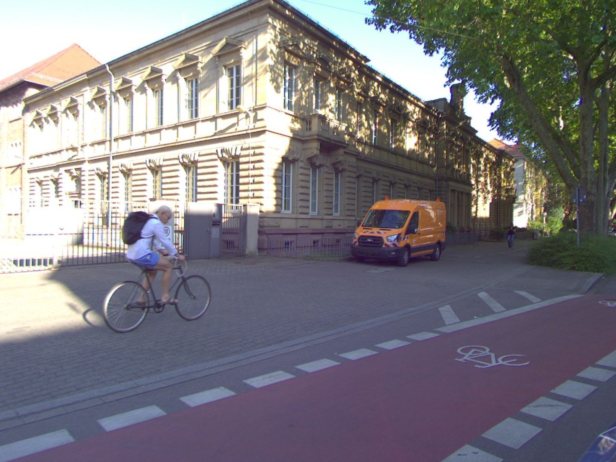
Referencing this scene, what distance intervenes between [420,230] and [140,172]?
14.8 meters

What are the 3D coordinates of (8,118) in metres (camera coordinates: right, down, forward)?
(-24.67, -8.97, 33.07)

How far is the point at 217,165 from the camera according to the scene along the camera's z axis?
19.0 metres

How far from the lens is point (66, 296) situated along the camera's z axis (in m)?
7.70

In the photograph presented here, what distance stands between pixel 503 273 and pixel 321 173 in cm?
971

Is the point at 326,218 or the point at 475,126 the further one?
the point at 475,126

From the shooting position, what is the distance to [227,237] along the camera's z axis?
18.7 m

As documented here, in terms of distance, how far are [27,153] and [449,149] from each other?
33.5 metres

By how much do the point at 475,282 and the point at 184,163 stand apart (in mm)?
14326

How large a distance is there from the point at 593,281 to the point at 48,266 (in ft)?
48.5

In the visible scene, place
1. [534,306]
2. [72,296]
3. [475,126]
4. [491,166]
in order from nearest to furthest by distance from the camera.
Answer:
[72,296], [534,306], [475,126], [491,166]

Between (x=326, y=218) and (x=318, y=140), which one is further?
(x=326, y=218)

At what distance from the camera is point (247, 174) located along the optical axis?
17888 millimetres

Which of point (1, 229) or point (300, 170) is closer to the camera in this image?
point (1, 229)

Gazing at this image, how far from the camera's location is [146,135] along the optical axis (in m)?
22.1

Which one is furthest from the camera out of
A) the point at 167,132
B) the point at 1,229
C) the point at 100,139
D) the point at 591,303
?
the point at 100,139

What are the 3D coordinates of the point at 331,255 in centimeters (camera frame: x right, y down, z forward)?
(94, 100, 1803)

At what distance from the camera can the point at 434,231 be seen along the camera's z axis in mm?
17686

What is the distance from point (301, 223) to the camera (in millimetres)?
19472

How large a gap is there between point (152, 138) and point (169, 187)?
296 cm

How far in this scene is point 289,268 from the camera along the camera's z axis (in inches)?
529

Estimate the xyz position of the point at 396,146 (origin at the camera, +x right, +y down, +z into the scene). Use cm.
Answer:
(597, -551, 2945)

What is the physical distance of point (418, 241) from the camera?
647 inches
